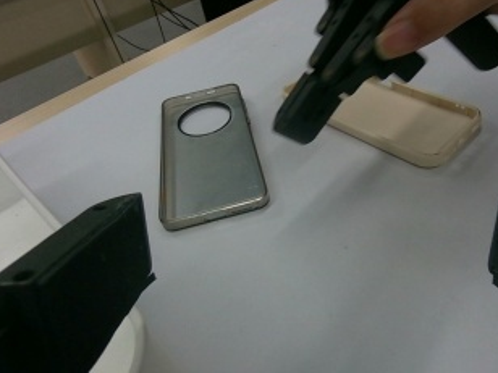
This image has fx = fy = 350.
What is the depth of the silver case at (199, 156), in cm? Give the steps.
Actual size ~ 8.0 cm
Endpoints: (162, 166), (253, 144)
Size in pixels = sqrt((253 - 162)**2 + (166 - 144)**2) = 94 px
Depth = focal length * actual size / size in pixels = 350 * 8.0 / 94 = 29.8 cm
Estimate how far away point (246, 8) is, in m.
0.627
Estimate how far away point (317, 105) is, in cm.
20.6
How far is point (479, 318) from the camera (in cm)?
18.2
